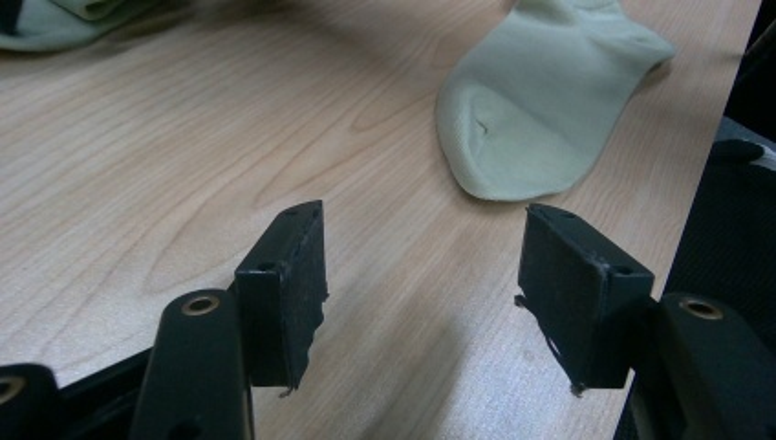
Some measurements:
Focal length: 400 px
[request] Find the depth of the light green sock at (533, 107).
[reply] Relative to the camera, the light green sock at (533, 107) sits at a depth of 18.2 centimetres.
